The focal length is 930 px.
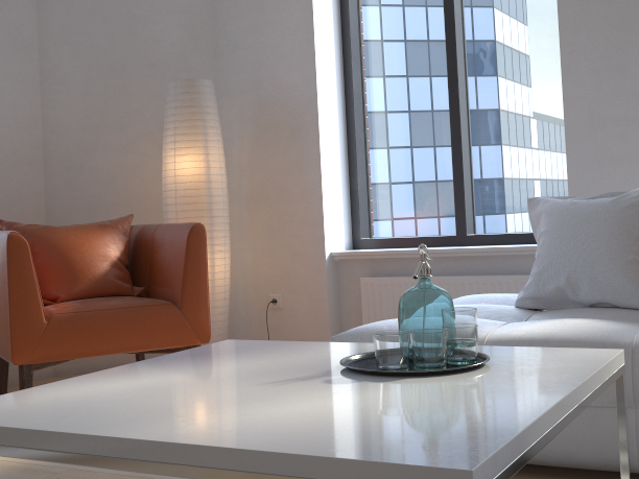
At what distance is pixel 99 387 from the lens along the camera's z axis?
1958 millimetres

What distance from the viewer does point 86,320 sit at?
381 cm

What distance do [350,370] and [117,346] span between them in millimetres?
2064

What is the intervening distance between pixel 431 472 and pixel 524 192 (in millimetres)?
3896

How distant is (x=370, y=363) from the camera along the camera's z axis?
2.11 m

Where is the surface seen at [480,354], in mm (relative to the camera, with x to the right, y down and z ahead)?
(363, 258, 2120)

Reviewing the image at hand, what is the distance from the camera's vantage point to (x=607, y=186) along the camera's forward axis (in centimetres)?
433

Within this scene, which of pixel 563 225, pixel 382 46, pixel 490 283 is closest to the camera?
pixel 563 225

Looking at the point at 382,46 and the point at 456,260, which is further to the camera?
the point at 382,46

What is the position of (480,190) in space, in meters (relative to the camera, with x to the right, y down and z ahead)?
(0.88, -0.27, 5.09)

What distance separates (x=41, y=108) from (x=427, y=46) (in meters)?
2.18

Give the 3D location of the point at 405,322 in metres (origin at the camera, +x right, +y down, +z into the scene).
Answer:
(0.19, 0.19, 2.12)

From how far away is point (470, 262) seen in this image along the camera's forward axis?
480cm

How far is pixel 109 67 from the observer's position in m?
5.11

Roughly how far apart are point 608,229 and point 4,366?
2.77 m

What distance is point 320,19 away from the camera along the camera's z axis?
5059 mm

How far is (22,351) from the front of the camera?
3.68 metres

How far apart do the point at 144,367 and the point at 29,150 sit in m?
3.05

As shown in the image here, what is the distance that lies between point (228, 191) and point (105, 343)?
5.41ft

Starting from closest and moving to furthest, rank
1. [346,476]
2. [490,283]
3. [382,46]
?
[346,476], [490,283], [382,46]

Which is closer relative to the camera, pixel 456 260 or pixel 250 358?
pixel 250 358

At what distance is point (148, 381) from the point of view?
201 centimetres

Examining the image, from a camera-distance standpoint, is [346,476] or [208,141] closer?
[346,476]
